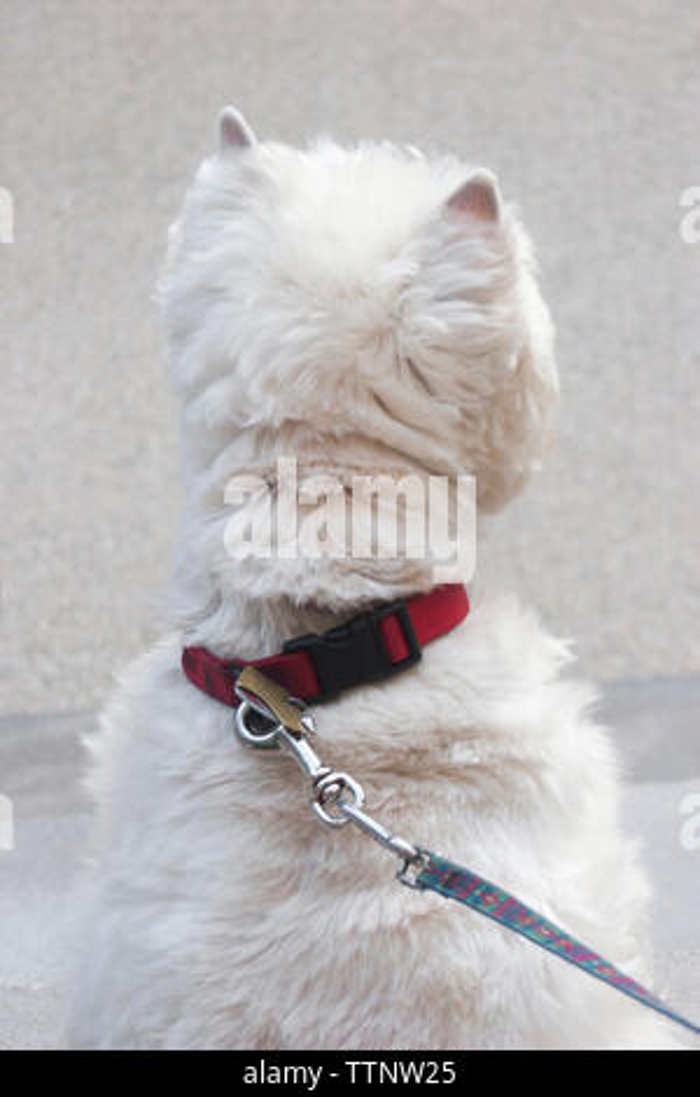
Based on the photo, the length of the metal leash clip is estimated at 0.112 meters.
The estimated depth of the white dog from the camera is 0.712 meters.
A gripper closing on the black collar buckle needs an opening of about 0.026 meters.
